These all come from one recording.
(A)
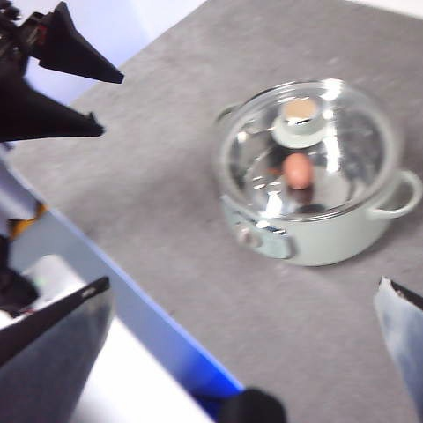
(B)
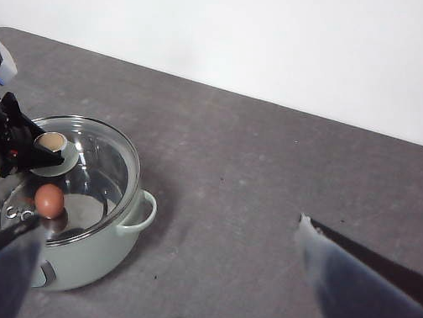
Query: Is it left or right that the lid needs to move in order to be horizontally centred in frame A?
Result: Left.
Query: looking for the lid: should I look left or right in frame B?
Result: Left.
